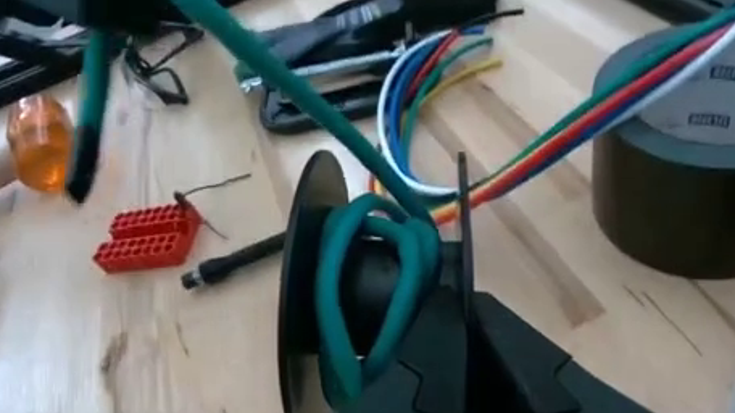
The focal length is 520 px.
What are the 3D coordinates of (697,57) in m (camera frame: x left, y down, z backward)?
(-0.137, -0.062, -0.207)

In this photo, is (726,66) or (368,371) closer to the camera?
(368,371)

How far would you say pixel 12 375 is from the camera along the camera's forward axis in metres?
0.331

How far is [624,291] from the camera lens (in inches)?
9.33

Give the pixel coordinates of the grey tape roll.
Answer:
[727,141]

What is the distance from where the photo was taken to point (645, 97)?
208mm

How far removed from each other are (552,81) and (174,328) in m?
0.300

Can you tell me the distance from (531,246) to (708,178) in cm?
9.9

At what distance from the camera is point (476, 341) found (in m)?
0.084

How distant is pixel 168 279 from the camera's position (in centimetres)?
34.9

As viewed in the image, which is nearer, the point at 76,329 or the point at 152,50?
the point at 76,329

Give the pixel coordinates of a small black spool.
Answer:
(310, 325)

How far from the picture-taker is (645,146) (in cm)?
20.3

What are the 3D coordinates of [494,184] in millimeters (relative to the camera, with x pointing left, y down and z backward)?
(-58, -10, -236)

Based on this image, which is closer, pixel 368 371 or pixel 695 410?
pixel 368 371

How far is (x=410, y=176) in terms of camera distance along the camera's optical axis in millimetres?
326

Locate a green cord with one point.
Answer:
[381, 260]

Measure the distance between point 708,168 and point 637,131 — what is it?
32 millimetres

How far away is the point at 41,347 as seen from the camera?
1.116ft

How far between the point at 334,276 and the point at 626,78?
16.6cm
